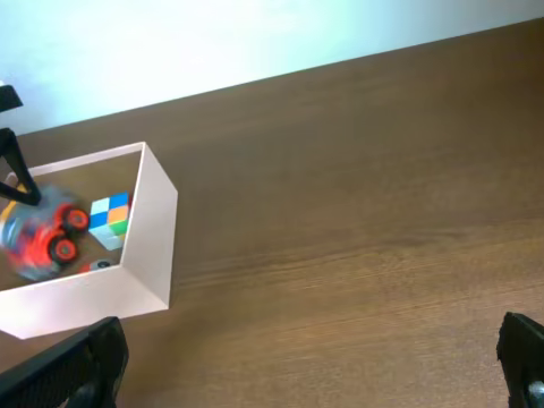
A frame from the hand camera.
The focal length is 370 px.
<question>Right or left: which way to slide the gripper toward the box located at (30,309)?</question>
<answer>Left.</answer>
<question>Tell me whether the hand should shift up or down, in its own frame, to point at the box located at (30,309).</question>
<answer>Down.</answer>
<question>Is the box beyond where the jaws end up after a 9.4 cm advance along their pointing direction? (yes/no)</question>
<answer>Yes.</answer>
